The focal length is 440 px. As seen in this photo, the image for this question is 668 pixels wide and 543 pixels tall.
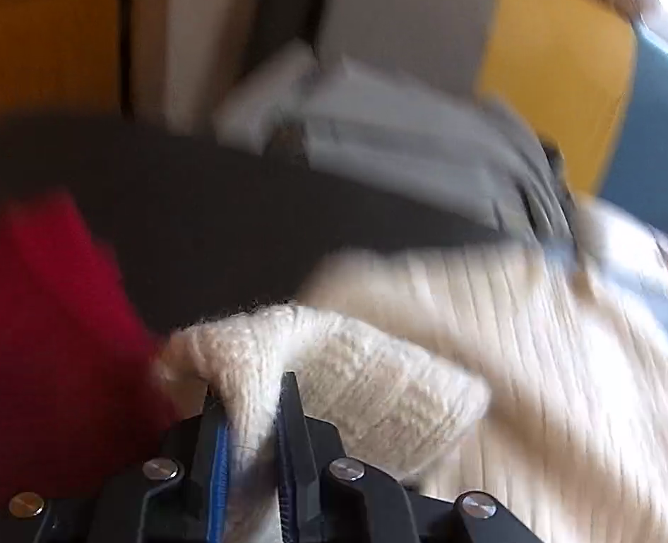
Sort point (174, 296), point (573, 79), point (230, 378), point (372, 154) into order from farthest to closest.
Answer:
point (573, 79)
point (372, 154)
point (174, 296)
point (230, 378)

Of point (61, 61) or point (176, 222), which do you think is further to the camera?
point (61, 61)

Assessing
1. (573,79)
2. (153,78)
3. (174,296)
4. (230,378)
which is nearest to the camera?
(230,378)

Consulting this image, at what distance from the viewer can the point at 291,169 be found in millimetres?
458

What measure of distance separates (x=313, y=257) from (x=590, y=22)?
0.960m

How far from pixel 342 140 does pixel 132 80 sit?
0.745 meters

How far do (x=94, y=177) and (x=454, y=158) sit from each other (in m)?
0.581

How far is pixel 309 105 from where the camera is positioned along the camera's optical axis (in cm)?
73.0

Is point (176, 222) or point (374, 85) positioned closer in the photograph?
point (176, 222)

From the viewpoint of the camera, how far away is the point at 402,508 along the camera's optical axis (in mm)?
67

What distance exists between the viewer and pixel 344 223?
0.408 m

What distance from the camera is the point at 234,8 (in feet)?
3.734

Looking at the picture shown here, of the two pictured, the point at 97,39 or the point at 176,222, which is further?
the point at 97,39

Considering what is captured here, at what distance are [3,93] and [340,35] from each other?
30.23 inches

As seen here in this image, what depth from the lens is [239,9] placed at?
1141 mm

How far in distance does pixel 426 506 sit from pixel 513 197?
751 millimetres

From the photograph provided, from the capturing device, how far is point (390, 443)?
0.145m

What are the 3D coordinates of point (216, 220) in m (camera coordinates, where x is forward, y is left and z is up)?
(0.368, 0.102, 0.045)

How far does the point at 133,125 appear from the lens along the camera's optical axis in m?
0.464

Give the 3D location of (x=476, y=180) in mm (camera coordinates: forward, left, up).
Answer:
(716, -252, 154)

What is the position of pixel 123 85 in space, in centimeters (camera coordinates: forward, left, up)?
(102.9, 57.0, 52.7)

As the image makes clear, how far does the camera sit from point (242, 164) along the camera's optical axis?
44.3 cm

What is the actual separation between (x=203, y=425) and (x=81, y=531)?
0.037 meters
